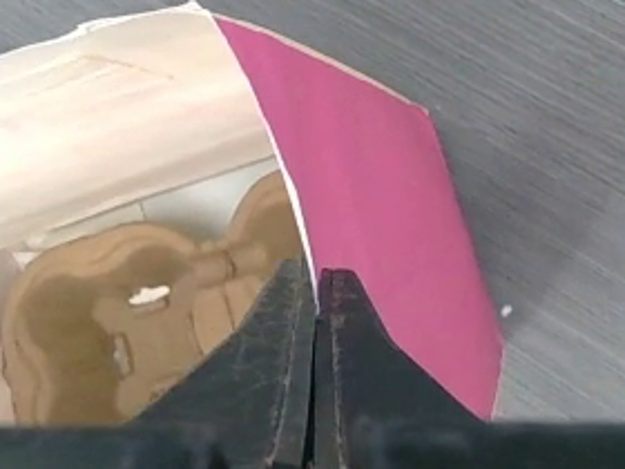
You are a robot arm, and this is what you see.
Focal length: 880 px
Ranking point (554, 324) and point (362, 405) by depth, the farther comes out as point (554, 324).
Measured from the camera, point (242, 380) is 3.7 inches away.
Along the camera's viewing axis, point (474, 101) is 15.4 inches out.
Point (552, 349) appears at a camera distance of 15.1 inches.
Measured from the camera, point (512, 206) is 15.3 inches away.
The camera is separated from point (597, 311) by 15.0 inches.
